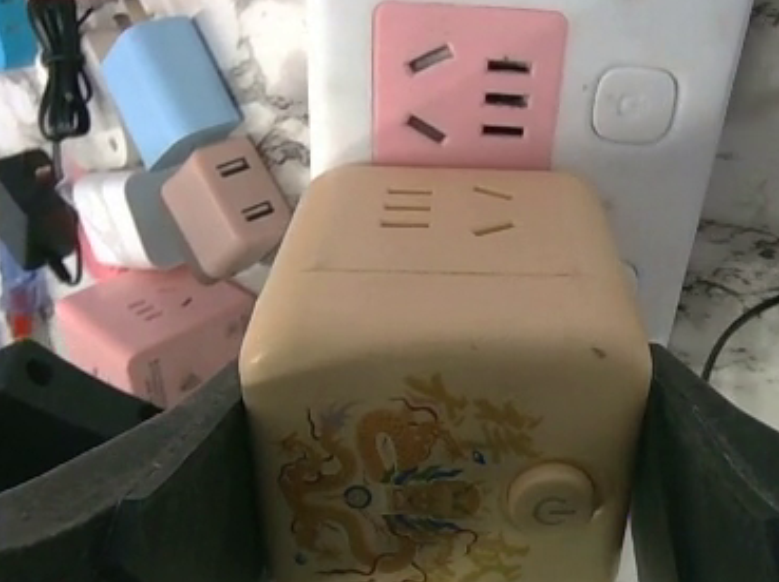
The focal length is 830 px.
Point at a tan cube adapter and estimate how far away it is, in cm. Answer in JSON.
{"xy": [446, 359], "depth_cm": 10.7}
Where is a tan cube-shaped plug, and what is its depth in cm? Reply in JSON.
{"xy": [226, 203], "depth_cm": 28.7}
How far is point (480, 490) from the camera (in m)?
0.12
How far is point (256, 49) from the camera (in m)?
0.28
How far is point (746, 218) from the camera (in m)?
0.18
